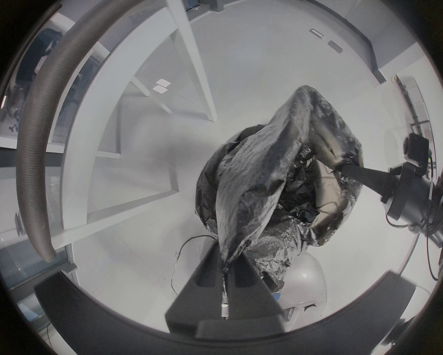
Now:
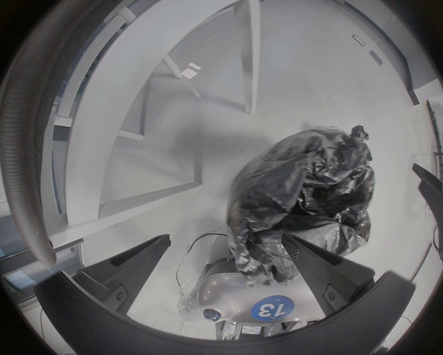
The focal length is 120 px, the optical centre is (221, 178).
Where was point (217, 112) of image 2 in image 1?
[184, 124]
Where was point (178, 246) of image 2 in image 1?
[167, 255]
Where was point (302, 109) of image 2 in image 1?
[260, 109]
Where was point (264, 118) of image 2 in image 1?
[226, 123]
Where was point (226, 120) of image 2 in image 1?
[192, 130]
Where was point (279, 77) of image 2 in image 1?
[237, 83]
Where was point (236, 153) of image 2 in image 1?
[205, 158]
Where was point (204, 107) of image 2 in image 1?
[172, 121]
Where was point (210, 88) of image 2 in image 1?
[176, 102]
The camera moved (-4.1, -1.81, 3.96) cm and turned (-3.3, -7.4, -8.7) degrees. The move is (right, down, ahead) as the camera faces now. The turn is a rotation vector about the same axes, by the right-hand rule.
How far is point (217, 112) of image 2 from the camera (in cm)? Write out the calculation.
Match in image 1: (184, 124)
Lens distortion: too large to triangulate
Depth by eye: about 40.5 cm
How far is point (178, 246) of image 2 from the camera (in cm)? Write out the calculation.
Match in image 1: (167, 255)
Lens distortion: too large to triangulate
Depth by eye: about 49.6 cm
